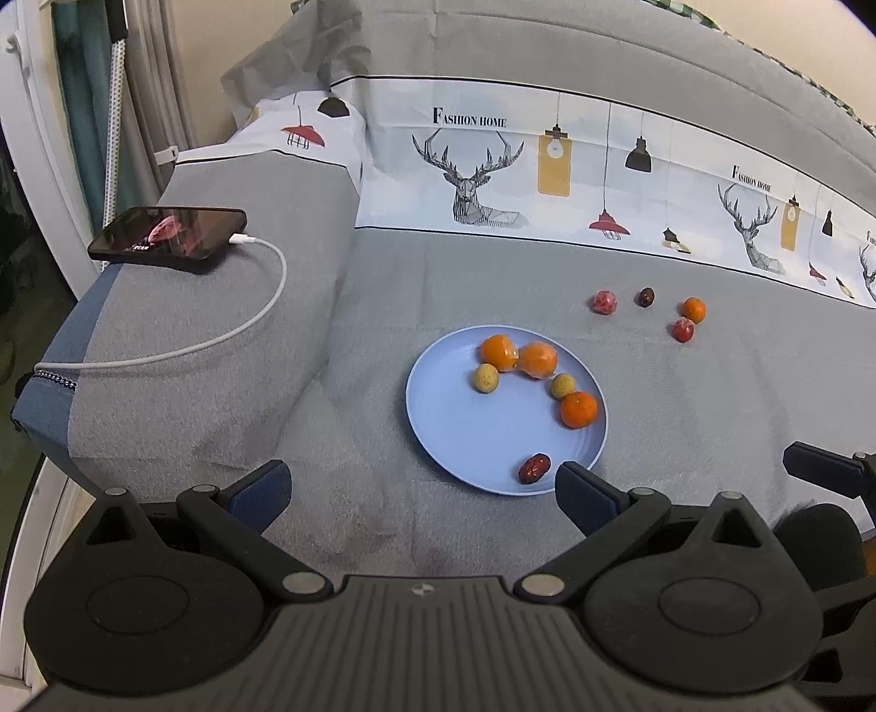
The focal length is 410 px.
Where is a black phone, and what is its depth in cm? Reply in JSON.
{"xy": [170, 239], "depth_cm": 29.0}
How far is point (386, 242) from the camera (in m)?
0.577
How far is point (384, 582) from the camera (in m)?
0.060
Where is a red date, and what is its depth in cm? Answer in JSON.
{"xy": [534, 469], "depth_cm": 34.0}
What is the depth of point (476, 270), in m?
0.549
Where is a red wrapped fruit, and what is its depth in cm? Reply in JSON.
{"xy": [604, 302], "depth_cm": 49.7}
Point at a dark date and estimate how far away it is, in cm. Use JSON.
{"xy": [645, 297], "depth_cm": 51.3}
